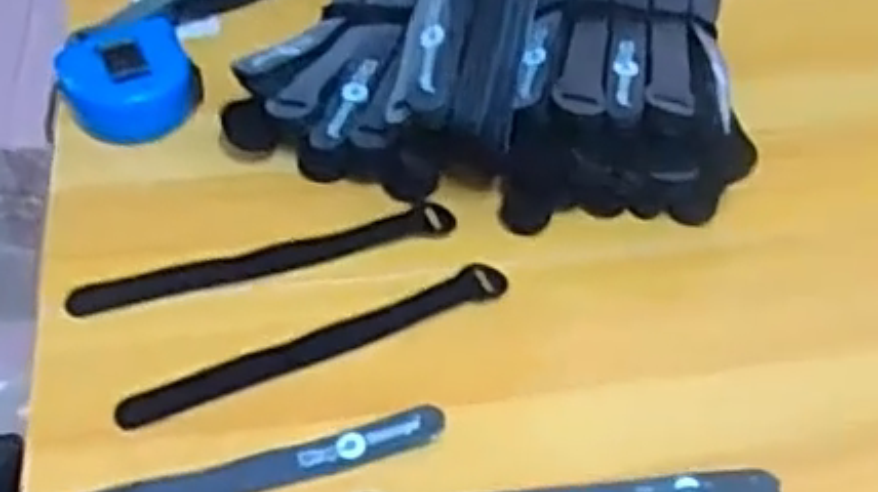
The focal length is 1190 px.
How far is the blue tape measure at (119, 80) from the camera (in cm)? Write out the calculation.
Edges: (54, 79), (201, 80)
Physical span ≈ 8.2 cm
Apparent span = √((201 - 54)² + (80 - 79)²) = 147 px
Distance = focal length × physical span / apparent span = 1190 × 8.2 / 147 = 66.4 cm
